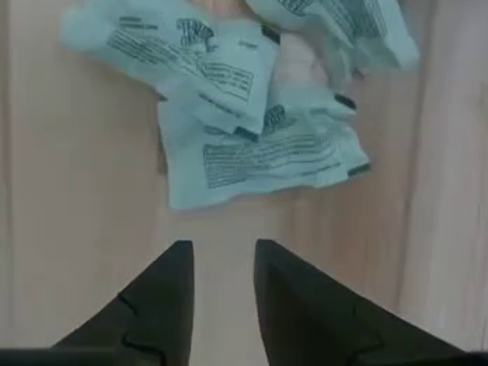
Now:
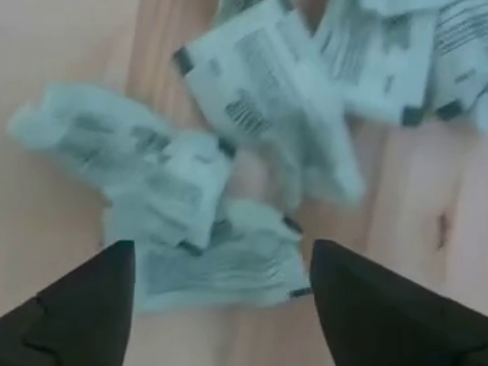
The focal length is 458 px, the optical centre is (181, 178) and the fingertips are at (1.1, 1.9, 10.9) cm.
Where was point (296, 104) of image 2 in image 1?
out of view
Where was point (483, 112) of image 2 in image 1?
out of view
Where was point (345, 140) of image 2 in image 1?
[394, 4]
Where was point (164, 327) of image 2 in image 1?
[229, 216]
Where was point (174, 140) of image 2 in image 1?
[219, 30]
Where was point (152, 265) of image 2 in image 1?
[209, 161]
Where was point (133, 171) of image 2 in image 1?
[182, 64]
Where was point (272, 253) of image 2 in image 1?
[327, 132]
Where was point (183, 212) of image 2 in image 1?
[235, 99]
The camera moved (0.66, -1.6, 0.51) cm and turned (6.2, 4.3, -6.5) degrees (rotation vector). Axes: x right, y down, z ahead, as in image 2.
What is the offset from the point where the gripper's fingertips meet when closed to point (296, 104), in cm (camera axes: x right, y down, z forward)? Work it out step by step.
Match in image 1: out of view, so can't triangulate
Depth ≈ 11.7 cm
Right of the camera = (x − centre x) × depth / focal length = (296 − 181) × 11.7 / 458 = 2.9 cm
Down from the camera = (y − centre y) × depth / focal length = (104 − 178) × 11.7 / 458 = -1.9 cm
From the fingertips = (right, down, depth) − fingertips = (2.9, -1.9, 11.7) − (1.1, 1.9, 10.9) = (1.8, -3.8, 0.8) cm
Would closing now pinch that exact spot? no
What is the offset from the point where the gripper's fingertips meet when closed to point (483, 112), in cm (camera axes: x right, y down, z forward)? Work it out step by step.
Match in image 1: out of view, so can't triangulate
Depth ≈ 12.6 cm
Right of the camera = (x − centre x) × depth / focal length = (483 − 181) × 12.6 / 458 = 8.3 cm
Down from the camera = (y − centre y) × depth / focal length = (112 − 178) × 12.6 / 458 = -1.8 cm
From the fingertips = (right, down, depth) − fingertips = (8.3, -1.8, 12.6) − (1.1, 1.9, 10.9) = (7.2, -3.7, 1.7) cm
Would closing now pinch that exact spot? no
